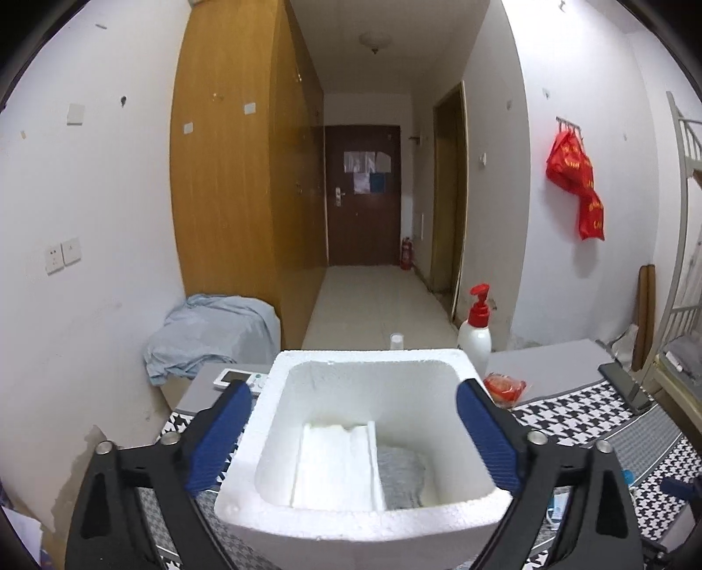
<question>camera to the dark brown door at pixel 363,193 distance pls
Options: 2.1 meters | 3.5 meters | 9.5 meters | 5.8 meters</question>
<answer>3.5 meters</answer>
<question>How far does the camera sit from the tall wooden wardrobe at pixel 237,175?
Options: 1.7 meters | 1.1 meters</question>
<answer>1.1 meters</answer>
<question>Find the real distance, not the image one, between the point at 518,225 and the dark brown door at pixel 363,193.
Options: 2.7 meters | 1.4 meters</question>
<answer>2.7 meters</answer>
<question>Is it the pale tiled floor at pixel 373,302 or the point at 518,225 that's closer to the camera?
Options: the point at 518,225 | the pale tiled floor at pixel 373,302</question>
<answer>the point at 518,225</answer>
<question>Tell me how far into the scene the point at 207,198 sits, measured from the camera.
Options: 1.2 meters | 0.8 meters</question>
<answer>1.2 meters</answer>
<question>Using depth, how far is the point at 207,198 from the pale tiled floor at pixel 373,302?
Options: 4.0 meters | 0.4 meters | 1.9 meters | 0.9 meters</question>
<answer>1.9 meters</answer>
